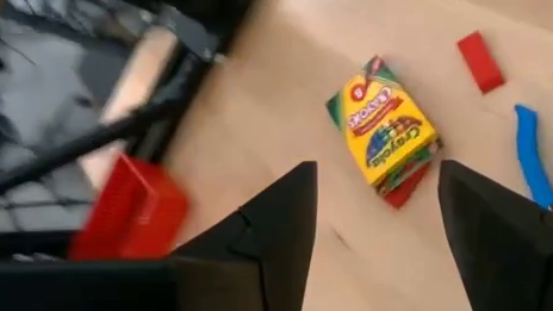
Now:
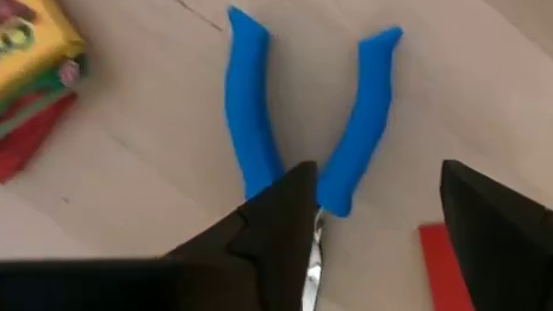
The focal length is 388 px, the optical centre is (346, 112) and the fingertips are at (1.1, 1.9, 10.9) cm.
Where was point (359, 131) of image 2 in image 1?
out of view
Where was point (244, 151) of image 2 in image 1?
[532, 180]
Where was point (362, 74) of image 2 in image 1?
out of view
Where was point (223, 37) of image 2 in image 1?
[509, 122]
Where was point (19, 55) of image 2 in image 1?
[413, 141]
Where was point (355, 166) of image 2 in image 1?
out of view
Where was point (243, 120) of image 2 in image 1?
[529, 162]
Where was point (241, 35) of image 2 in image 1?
[522, 116]
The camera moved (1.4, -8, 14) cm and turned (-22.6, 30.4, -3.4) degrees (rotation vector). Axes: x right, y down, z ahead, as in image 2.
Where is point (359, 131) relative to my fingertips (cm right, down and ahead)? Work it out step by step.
Same point in image 1: out of view, so can't triangulate
Depth ≈ 14.5 cm
Right of the camera = (x − centre x) × depth / focal length = (359 − 346) × 14.5 / 388 = 0.5 cm
Down from the camera = (y − centre y) × depth / focal length = (131 − 112) × 14.5 / 388 = 0.7 cm
From the fingertips = (right, down, depth) − fingertips = (0.5, 0.7, 14.5) − (1.1, 1.9, 10.9) = (-0.6, -1.2, 3.6) cm
Between the fingers? no
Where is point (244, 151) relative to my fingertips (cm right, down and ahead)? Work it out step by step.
Same point in image 1: (532, 180)
Lens distortion: small
With the camera's turn undone = (532, 180) rotated by (22.6, -30.4, 3.4) degrees = (312, 26)
Shift in y = 26 − 151 = -125 px
Pixels from centre = 26 − 112 = -86 px
Depth = (focal length × move down − pixels from centre × move ahead) / shift = (388 × (-8) − (-86) × 14) / (-125) = (-3104 − (-1204)) / (-125) = -1900 / (-125) = 15.2 cm
Right of the camera = (x − centre x) × depth / focal length = (244 − 346) × 15.2 / 388 = -4.0 cm
Down from the camera = (y − centre y) × depth / focal length = (151 − 112) × 15.2 / 388 = 1.5 cm
From the fingertips = (right, down, depth) − fingertips = (-4.0, 1.5, 15.2) − (1.1, 1.9, 10.9) = (-5.1, -0.4, 4.3) cm
Between the fingers? no
